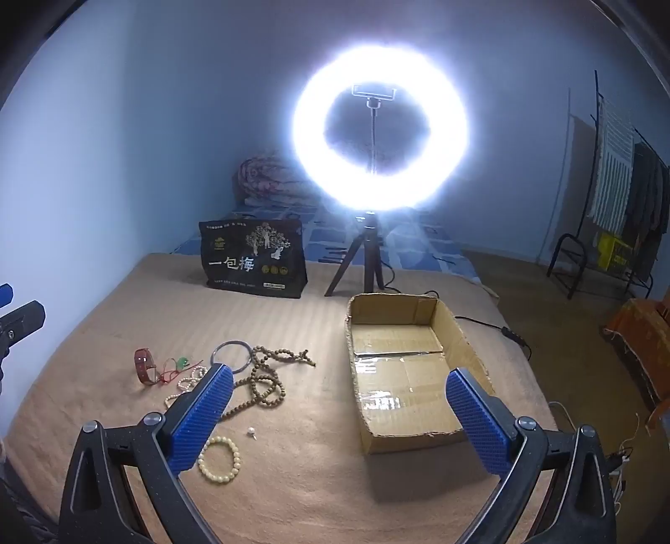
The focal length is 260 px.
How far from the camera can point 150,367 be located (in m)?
0.317

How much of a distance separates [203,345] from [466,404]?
424mm

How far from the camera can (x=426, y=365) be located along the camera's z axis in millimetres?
383

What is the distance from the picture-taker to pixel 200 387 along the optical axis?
0.083 meters

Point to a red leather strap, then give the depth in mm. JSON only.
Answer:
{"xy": [145, 366], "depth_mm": 289}

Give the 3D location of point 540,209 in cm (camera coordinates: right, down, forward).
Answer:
(158.0, -62.9, 146.7)

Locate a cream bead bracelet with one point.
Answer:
[220,459]

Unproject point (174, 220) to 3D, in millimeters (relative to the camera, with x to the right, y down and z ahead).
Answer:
(-572, -249, 756)

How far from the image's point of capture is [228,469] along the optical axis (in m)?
0.229

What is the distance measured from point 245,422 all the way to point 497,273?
1695 millimetres

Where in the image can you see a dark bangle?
[231,355]

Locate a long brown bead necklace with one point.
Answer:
[268, 379]

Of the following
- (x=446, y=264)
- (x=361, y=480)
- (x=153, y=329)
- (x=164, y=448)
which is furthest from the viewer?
(x=446, y=264)

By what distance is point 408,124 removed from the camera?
0.329 m

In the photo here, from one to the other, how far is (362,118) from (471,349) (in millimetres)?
398

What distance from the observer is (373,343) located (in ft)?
1.381

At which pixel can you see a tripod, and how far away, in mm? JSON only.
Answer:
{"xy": [370, 255], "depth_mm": 464}

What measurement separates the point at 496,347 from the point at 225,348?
498 millimetres

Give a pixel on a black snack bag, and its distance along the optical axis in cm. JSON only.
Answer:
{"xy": [253, 259], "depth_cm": 52.2}

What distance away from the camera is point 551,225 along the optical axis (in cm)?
150.1

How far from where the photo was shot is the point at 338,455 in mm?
260

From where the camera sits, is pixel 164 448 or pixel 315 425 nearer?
pixel 164 448

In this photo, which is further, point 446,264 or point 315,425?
point 446,264
